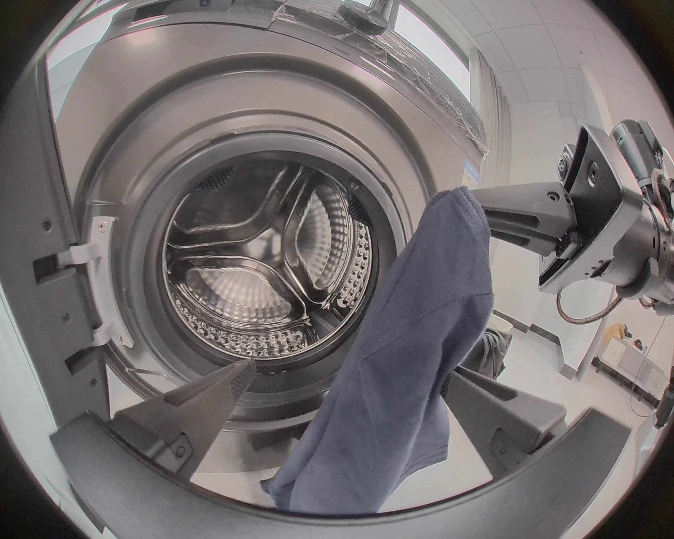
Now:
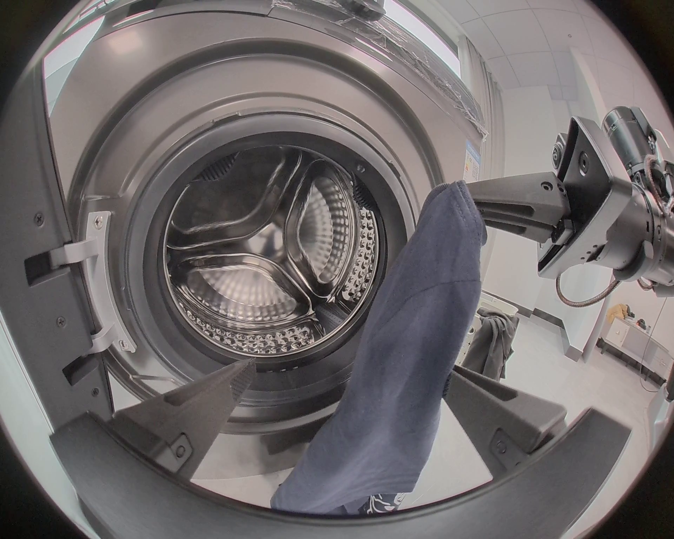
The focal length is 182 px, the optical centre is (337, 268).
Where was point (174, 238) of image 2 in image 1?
[176, 237]
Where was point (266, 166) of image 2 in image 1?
[268, 172]
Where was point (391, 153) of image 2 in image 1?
[385, 172]
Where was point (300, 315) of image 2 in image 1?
[294, 320]
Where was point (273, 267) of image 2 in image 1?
[270, 271]
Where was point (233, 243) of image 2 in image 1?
[233, 245]
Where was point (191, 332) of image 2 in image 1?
[185, 330]
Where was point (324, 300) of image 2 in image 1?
[318, 306]
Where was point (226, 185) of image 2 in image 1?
[229, 189]
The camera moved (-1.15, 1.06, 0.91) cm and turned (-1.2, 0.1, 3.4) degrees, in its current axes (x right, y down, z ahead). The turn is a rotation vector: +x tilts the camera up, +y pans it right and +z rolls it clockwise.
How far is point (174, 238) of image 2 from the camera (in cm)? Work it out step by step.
In image 1: (176, 237)
Lens distortion: too large to triangulate
Depth by eye: about 31.7 cm
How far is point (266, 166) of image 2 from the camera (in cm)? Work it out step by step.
In image 1: (268, 172)
Lens distortion: too large to triangulate
Depth by eye: about 36.9 cm
